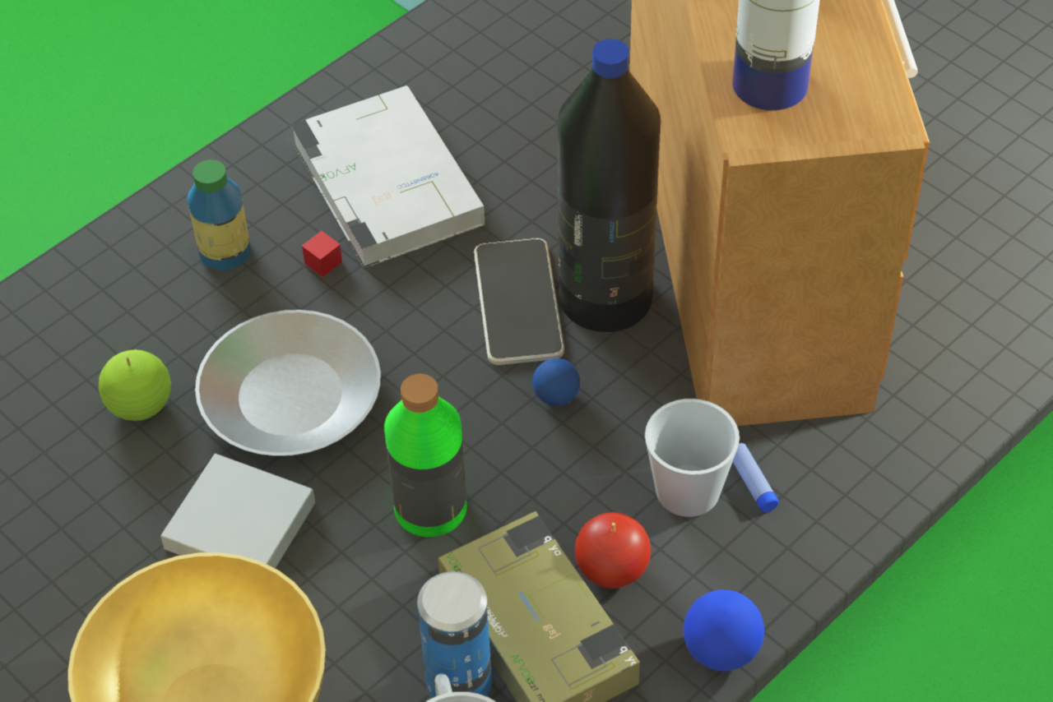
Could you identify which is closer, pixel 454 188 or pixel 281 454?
pixel 281 454

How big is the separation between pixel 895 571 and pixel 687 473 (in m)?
1.13

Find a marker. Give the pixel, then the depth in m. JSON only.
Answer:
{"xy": [754, 479], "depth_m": 1.748}

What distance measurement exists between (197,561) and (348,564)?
14.3 cm

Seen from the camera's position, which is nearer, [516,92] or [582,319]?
[582,319]

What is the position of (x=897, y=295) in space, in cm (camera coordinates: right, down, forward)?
(31.7, -4.7, 172.4)

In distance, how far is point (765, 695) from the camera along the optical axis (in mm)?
2612

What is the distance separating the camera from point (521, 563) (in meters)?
1.68

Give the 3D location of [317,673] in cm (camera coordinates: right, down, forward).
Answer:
(-16.5, 25.5, 159.3)

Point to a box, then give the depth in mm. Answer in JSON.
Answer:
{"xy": [238, 513], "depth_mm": 1729}

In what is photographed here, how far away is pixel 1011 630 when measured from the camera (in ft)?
8.75

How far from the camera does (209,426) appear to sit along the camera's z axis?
70.32 inches

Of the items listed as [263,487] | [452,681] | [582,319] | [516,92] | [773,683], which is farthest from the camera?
[773,683]

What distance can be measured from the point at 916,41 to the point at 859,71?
541 mm

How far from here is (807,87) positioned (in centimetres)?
158.7

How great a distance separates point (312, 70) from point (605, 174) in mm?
1733

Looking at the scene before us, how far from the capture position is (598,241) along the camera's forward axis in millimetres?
1779

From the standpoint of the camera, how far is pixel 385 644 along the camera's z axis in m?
1.67

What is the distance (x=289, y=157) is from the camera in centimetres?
202.6
